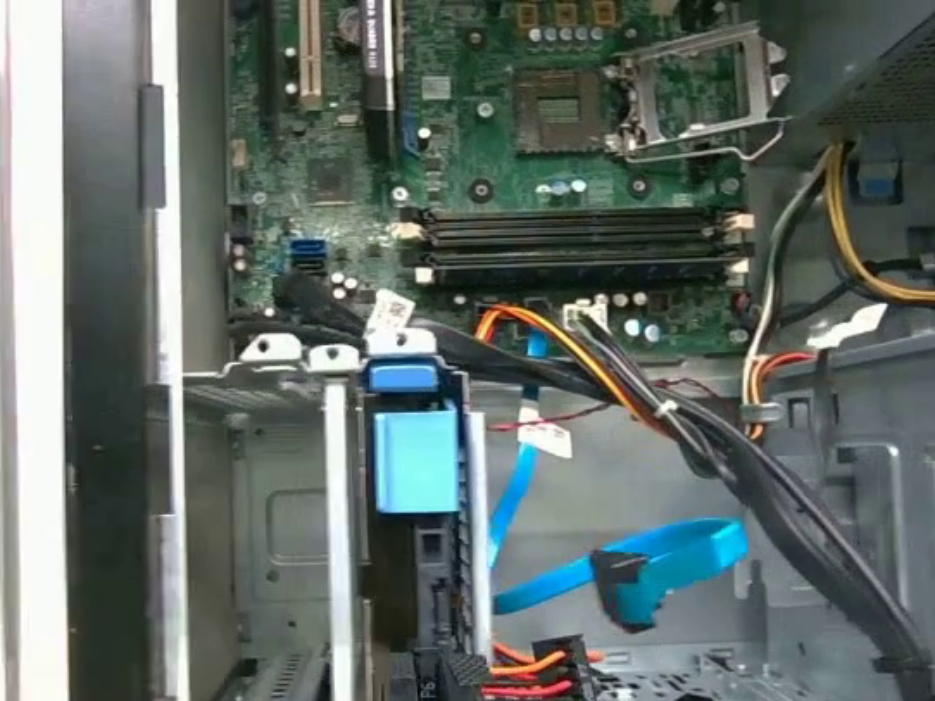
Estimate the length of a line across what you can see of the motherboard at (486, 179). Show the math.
True size ≈ 24.4 cm
Endpoints: (230, 179), (744, 179)
Size in pixels = 744 − 230 = 514 px
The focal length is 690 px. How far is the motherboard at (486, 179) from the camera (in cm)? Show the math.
Depth = focal length × true size ÷ size in pixels = 690 × 24.4 ÷ 514 = 32.8 cm
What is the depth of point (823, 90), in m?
0.274
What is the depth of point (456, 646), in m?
0.184
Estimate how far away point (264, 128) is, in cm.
32.4
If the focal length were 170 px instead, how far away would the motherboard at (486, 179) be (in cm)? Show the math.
Depth = focal length × true size ÷ size in pixels = 170 × 24.4 ÷ 514 = 8.1 cm
